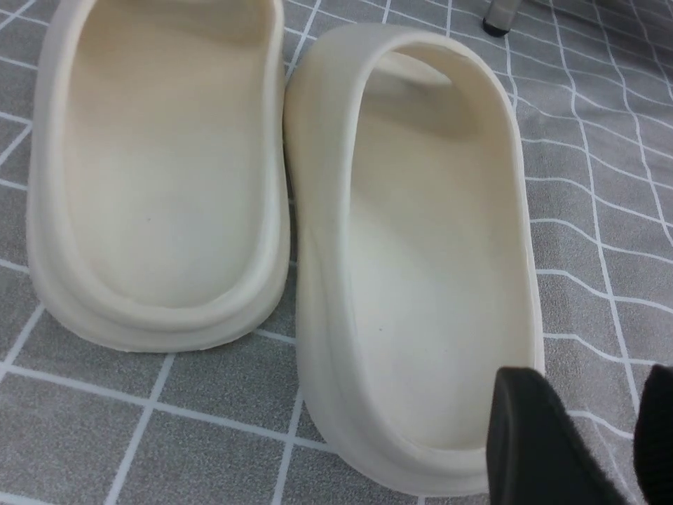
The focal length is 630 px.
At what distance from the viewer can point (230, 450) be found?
212mm

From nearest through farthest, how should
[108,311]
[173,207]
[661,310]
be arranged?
[108,311] → [173,207] → [661,310]

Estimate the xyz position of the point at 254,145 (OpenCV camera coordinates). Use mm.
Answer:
(-36, -47, 281)

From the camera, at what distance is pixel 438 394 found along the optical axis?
23.2 cm

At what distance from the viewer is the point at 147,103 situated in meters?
0.289

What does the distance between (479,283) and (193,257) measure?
11.7cm

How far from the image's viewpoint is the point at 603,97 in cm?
48.5

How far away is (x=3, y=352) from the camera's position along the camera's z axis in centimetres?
21.2

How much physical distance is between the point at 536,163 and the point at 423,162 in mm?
125

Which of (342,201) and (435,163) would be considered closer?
(342,201)

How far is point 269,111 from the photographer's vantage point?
11.20 inches

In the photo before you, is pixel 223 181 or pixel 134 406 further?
pixel 223 181

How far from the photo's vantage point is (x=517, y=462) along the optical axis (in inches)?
3.29

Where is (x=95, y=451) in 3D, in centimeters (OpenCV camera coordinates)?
(-7.5, 6.2, 19.9)

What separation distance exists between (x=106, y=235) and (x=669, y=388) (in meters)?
0.196

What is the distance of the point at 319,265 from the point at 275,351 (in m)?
0.042

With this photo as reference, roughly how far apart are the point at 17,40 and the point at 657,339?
354 millimetres

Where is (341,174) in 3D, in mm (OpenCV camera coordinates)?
(2, -30, 239)

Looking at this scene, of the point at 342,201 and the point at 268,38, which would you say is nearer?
the point at 342,201

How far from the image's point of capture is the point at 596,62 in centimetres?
52.6

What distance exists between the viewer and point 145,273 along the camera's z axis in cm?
23.3

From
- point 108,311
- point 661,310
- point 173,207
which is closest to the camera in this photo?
point 108,311

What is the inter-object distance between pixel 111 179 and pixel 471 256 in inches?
5.98
